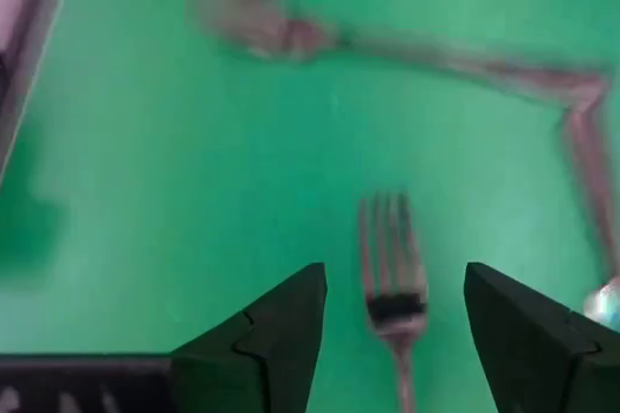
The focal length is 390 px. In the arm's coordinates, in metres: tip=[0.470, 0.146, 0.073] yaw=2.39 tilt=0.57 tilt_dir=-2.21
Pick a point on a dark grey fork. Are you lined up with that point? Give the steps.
Dark grey fork: pixel (392, 284)
Going straight down, the gripper lands at: (388, 285)
Error right in the image ≈ 0.001 m
Error up in the image ≈ 0.001 m
Image right, in the arm's axes = (cos(yaw), sin(yaw)) = (cos(2.39), sin(2.39)) = (-0.731, 0.683)
Image up, in the arm's axes = (-sin(yaw), cos(yaw)) = (-0.683, -0.731)
Move = error right * image right + error up * image up = 0.001 * (-0.731, 0.683) + 0.001 * (-0.683, -0.731) = (-0.001, 0.000) m
Goal = tip + move = (0.470, 0.146) + (-0.001, 0.000) = (0.469, 0.146) m
Length of the move = sqrt((-0.001)^2 + 0.000^2) = 0.001 m
Lined up (within 0.02 m)? 0.001 < 0.02, so yes
